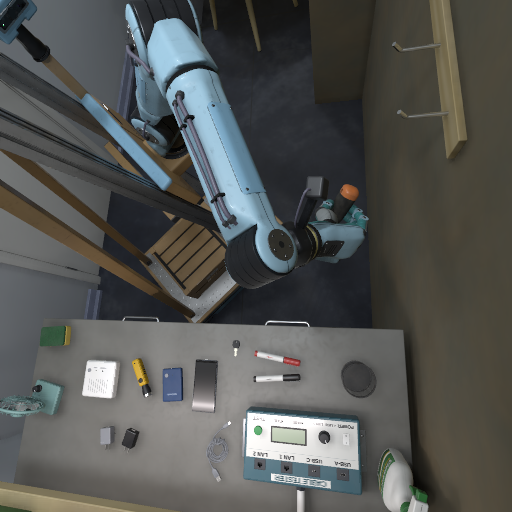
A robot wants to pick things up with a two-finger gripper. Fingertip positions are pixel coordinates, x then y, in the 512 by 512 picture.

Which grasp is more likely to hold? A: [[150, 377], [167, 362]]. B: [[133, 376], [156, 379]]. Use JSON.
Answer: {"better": "B", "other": "misses"}

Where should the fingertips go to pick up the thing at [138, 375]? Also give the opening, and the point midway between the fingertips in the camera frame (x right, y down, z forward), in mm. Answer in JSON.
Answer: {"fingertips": [[134, 380], [153, 375]], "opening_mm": 68, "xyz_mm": [-352, 384, 1019]}

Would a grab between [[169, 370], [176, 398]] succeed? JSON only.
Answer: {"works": false, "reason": "too_narrow"}

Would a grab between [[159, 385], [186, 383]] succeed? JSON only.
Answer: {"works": true}

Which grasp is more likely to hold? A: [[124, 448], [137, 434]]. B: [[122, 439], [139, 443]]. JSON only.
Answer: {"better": "B", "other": "too_narrow"}

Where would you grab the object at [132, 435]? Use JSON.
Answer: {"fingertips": [[120, 435], [142, 443]]}

